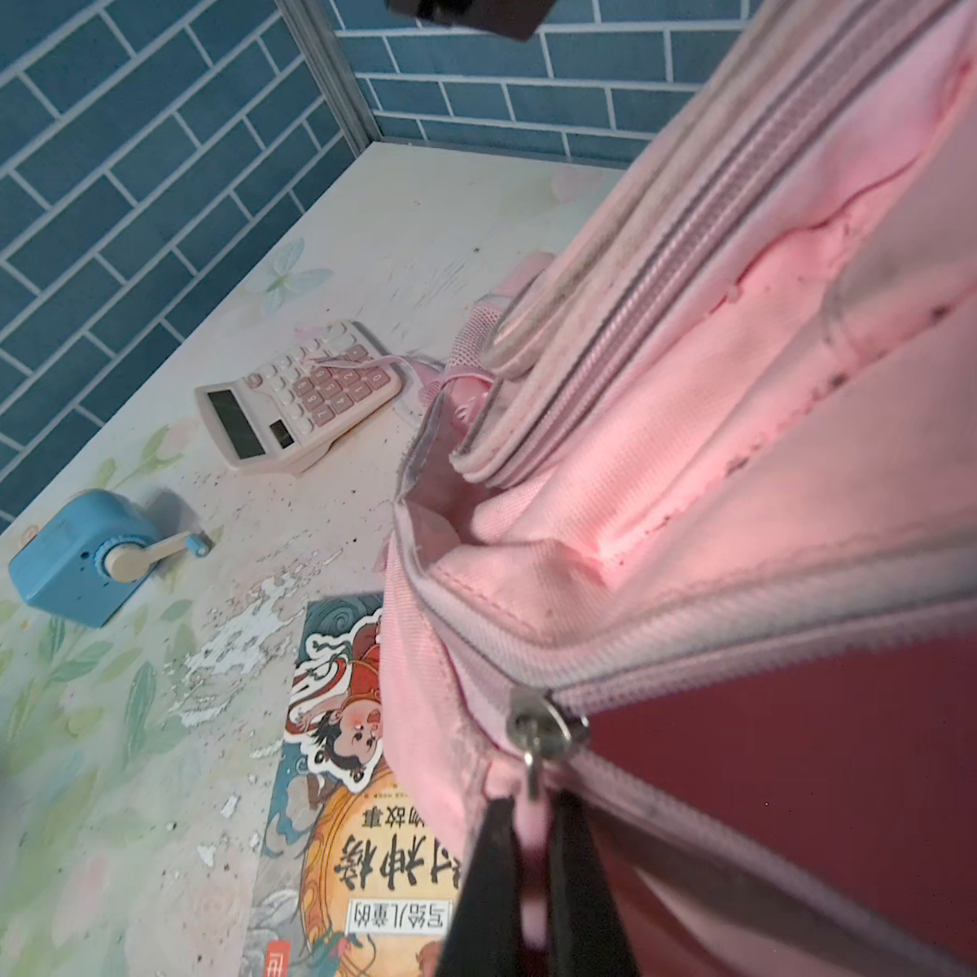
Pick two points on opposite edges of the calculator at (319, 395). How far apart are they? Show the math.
Actual span ≈ 14.1 cm
Opposite edges: (217, 446), (383, 364)
Span in pixels = √((383 − 217)² + (446 − 364)²) = 185 px
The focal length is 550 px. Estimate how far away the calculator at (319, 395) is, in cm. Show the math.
Depth = focal length × actual span ÷ span in pixels = 550 × 14.1 ÷ 185 = 41.9 cm
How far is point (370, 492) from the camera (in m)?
0.416
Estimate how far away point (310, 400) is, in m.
0.450
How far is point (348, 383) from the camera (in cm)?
45.3
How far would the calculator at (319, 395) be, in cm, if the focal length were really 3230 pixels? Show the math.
Depth = focal length × actual span ÷ span in pixels = 3230 × 14.1 ÷ 185 = 246.2 cm
